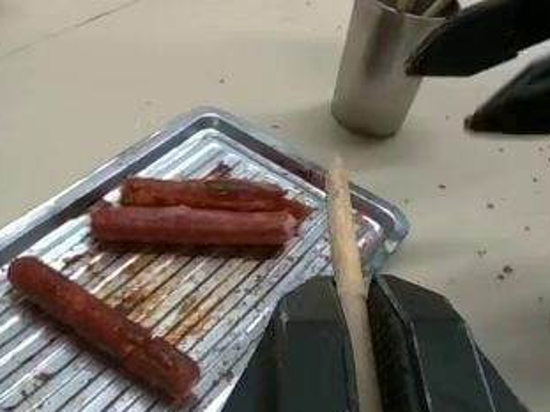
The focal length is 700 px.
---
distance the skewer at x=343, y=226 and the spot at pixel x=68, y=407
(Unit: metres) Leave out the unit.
0.169
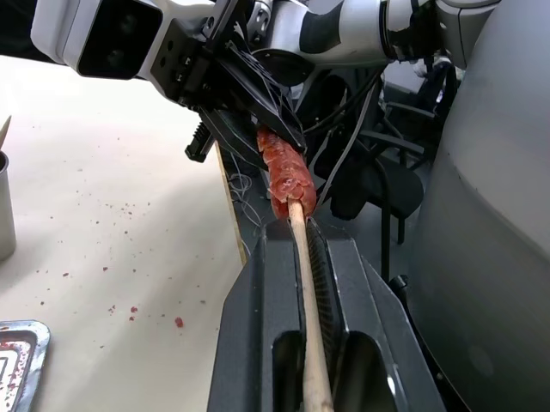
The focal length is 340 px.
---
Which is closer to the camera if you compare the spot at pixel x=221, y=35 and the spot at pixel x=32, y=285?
spot at pixel x=221, y=35
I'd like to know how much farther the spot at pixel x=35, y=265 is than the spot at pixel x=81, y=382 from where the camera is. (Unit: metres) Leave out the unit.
0.059
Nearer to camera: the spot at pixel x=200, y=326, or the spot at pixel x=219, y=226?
spot at pixel x=200, y=326
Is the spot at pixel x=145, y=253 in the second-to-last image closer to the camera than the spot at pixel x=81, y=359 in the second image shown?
no
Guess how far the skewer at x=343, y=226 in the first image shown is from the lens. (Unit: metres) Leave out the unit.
0.126
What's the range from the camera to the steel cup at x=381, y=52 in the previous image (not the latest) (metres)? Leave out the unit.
0.400
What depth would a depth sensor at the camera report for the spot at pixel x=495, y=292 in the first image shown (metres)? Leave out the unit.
0.349
